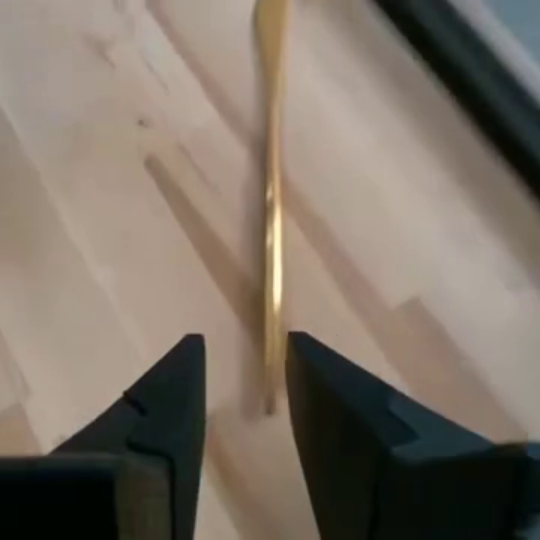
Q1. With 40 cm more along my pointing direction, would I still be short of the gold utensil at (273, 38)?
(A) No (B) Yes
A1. A

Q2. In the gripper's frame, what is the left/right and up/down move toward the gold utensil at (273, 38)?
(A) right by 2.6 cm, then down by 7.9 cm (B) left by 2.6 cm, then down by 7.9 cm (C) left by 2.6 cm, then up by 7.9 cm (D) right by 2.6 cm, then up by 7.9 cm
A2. D

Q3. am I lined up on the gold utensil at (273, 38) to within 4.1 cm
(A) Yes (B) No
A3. B

